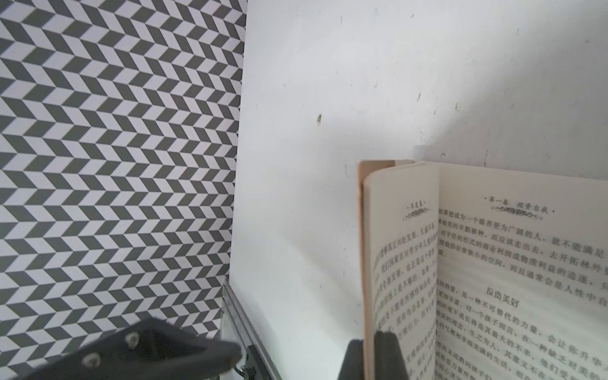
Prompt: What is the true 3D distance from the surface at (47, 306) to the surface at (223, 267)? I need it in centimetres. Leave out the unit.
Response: 28.5

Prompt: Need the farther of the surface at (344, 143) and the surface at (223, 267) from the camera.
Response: surface at (223, 267)

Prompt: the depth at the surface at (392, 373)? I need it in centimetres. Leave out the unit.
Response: 6.5

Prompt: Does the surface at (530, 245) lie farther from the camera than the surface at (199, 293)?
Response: no

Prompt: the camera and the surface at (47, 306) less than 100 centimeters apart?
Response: yes

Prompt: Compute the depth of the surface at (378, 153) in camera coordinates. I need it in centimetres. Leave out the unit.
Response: 22.4

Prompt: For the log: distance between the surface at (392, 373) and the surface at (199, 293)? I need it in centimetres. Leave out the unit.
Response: 67.0

